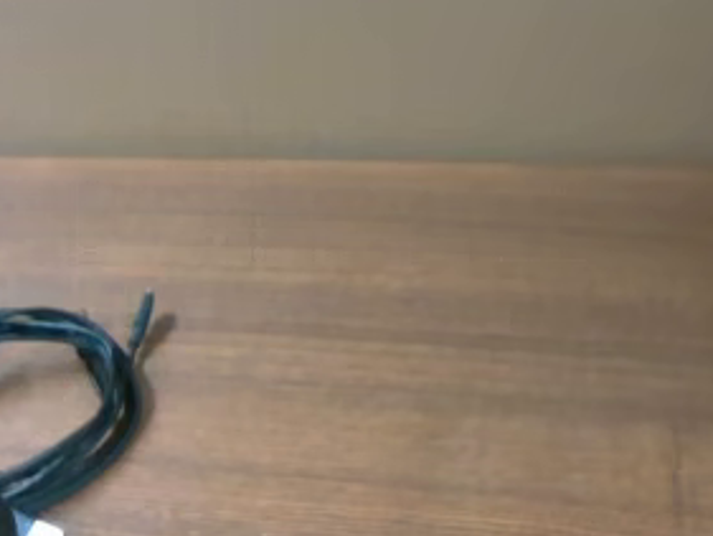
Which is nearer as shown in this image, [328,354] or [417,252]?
[328,354]

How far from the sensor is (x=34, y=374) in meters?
0.441

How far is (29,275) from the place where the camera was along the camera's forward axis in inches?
20.92

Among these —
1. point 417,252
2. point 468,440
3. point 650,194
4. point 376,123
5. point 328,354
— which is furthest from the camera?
point 376,123

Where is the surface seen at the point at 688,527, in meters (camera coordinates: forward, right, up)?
(0.317, 0.131, -0.101)

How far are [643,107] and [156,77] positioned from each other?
0.376 meters

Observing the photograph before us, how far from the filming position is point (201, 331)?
18.18 inches

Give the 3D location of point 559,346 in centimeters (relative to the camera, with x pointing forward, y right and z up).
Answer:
(42.1, 10.6, -4.0)

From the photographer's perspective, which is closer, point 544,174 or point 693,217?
point 693,217

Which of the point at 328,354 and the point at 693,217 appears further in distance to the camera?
the point at 693,217

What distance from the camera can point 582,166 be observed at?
603 mm

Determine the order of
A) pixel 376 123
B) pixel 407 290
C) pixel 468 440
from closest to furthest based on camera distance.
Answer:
pixel 468 440 < pixel 407 290 < pixel 376 123

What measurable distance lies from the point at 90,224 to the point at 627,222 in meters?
0.365

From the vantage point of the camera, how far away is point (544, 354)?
0.418 metres

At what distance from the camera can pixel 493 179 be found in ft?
1.960

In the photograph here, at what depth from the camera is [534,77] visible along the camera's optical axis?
0.596 m

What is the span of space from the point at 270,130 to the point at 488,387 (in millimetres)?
337

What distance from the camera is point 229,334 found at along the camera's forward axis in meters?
0.457

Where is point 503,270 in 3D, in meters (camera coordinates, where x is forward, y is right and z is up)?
(0.489, 0.089, -0.001)

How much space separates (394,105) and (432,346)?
25.7cm

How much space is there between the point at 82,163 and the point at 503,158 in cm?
33.8

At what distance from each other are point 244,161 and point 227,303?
204mm

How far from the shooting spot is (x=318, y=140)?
0.656 metres
